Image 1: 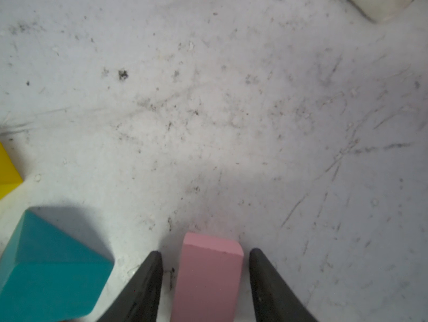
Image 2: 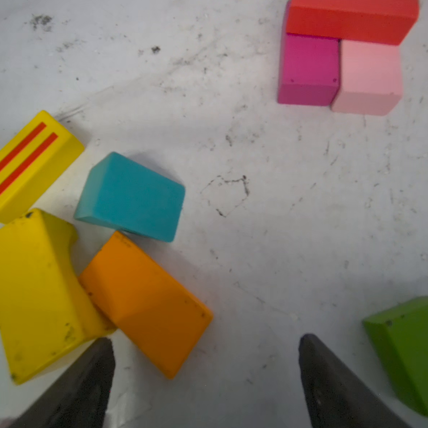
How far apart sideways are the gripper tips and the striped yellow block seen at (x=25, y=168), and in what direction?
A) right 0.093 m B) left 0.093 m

B

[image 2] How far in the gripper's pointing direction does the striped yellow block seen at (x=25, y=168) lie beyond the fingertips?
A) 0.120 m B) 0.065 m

B

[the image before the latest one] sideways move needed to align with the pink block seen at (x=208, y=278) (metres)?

Right 0.003 m

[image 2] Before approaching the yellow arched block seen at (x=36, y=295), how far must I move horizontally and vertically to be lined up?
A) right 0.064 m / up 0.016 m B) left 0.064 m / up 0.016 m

B

